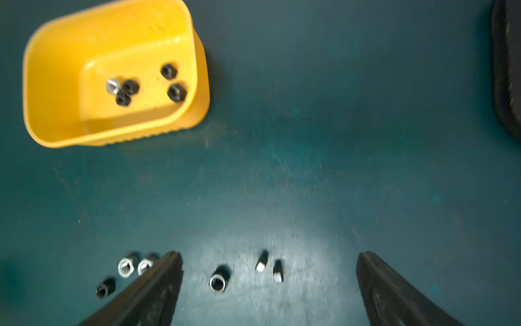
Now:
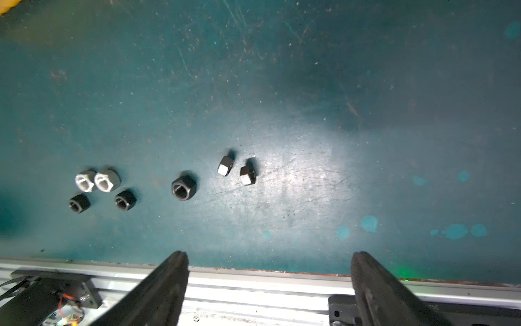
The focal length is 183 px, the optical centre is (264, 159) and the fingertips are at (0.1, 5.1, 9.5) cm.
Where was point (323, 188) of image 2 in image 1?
[336, 291]
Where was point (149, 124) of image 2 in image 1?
[204, 223]
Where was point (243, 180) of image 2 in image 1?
[275, 278]
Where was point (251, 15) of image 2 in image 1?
[292, 167]
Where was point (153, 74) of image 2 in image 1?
[220, 189]
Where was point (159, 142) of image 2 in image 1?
[208, 238]
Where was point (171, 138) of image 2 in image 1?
[219, 235]
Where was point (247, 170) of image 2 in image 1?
[279, 269]
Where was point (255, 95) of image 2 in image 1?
[289, 213]
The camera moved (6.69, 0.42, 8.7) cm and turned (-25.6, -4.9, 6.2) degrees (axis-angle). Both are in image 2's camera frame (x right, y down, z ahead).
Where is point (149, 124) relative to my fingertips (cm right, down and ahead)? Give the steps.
Same point in image 1: (204, 223)
Lens distortion: small
With the camera's turn undone = (204, 223) rotated by (25.6, 4.9, -6.2) degrees = (226, 143)
Shift in x = 226 - 149 = 77 px
Pixels from centre = 226 - 264 = -38 px
Depth = (focal length * move right - pixels from centre * move ahead) / shift = (183 * 6.69 - (-38) * 8.7) / 77 = (1224.27 - (-330.6)) / 77 = 1554.87 / 77 = 20.2 cm
Right of the camera ~ -12.9 cm
Down from the camera ~ -3.6 cm
From the fingertips = (right, down, depth) - fingertips = (-12.9, -3.6, 20.2) - (0.1, 5.1, 9.5) = (-13.0, -8.7, 10.7) cm
Between the fingers? no
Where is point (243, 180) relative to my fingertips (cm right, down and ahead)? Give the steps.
Same point in image 1: (275, 278)
Lens distortion: small
With the camera's turn undone = (275, 278) rotated by (25.6, 4.9, -6.2) degrees = (295, 181)
Shift in x = 295 - 243 = 52 px
Pixels from centre = 295 - 264 = 31 px
Depth = (focal length * move right - pixels from centre * move ahead) / shift = (183 * 6.69 - 31 * 8.7) / 52 = (1224.27 - 269.7) / 52 = 954.57 / 52 = 18.4 cm
Right of the camera = (x - centre x) * depth / focal length = (243 - 264) * 18.4 / 183 = -2.1 cm
Down from the camera = (y - centre y) * depth / focal length = (180 - 159) * 18.4 / 183 = 2.1 cm
From the fingertips = (right, down, depth) - fingertips = (-2.1, 2.1, 18.4) - (0.1, 5.1, 9.5) = (-2.2, -3.0, 8.9) cm
Between the fingers? no
